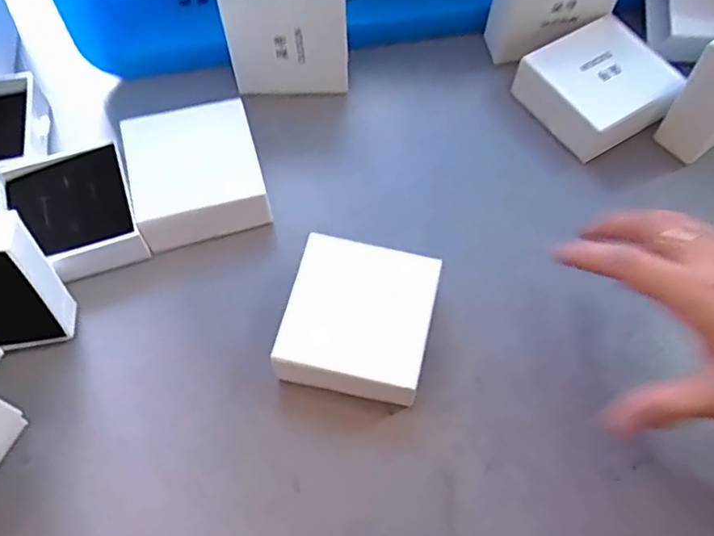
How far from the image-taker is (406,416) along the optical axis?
1.230ft

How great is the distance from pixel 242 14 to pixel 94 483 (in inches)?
13.30

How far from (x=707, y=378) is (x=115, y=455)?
33.9 cm

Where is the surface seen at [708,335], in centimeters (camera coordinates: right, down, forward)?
(17.5, 3.4, 29.5)

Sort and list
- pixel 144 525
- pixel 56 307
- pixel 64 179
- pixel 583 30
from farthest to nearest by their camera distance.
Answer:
pixel 583 30 → pixel 64 179 → pixel 56 307 → pixel 144 525

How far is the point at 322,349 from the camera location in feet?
1.180

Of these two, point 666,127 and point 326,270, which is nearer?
point 326,270

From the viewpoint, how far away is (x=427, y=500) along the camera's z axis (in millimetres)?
351

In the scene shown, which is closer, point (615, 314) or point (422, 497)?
point (422, 497)

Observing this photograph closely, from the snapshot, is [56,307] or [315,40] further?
[315,40]

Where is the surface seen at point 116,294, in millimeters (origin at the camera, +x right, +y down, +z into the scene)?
(-169, 19, 420)

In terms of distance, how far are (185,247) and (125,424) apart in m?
0.135

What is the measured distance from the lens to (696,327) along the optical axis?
29.9 cm

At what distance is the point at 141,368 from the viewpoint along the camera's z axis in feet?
1.289

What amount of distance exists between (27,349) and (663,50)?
0.532m

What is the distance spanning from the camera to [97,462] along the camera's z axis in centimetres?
36.3

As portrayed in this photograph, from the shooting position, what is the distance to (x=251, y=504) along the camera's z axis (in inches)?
13.67

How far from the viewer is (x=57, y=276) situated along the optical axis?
400 millimetres

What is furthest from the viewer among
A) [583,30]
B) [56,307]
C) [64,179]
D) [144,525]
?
[583,30]

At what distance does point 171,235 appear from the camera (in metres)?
0.439

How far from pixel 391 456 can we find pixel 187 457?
0.126 metres

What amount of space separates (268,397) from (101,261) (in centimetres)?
15.4

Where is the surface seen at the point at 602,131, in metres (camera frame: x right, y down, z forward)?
(0.179, -0.098, 0.446)
